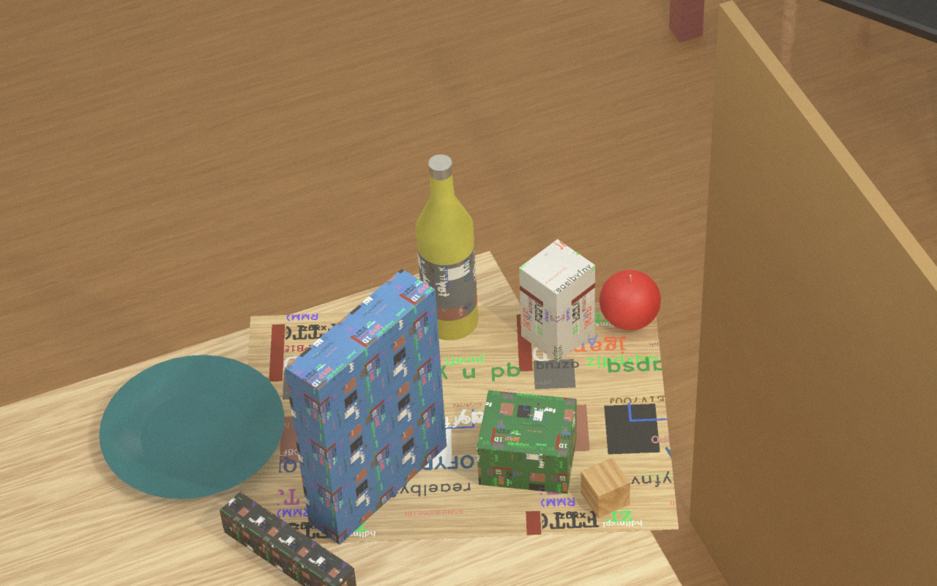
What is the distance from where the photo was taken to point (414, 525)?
9.131 ft

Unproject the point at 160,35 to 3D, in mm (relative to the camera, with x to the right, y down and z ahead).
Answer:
(-668, -558, 4745)

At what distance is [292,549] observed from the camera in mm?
2707

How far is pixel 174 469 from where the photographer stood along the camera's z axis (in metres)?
2.854

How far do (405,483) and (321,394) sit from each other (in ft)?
1.034

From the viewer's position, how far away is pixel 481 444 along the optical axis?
2.770 metres

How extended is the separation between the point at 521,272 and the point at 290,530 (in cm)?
46.7

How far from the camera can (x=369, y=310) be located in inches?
103.32

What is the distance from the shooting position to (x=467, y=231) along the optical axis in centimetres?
286.5

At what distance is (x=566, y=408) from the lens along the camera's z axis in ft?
9.201

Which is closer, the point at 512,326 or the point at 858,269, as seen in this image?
the point at 858,269

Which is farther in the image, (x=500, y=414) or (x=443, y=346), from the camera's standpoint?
(x=443, y=346)

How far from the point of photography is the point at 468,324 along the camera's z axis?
2.983 metres

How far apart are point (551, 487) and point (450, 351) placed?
0.279m

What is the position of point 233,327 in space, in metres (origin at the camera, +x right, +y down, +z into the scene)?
(-0.448, 0.066, 4.158)

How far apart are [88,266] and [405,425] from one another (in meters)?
1.682

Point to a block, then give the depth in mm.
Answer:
[605, 488], 2754 mm

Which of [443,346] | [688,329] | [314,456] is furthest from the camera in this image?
[688,329]
